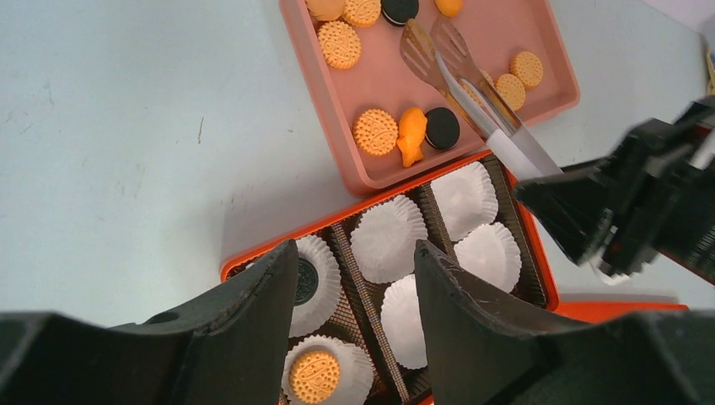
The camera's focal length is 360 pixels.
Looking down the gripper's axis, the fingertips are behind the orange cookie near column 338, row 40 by 27.7 centimeters.
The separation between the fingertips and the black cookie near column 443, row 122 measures 29.0 centimeters.
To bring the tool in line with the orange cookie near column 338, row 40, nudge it left.
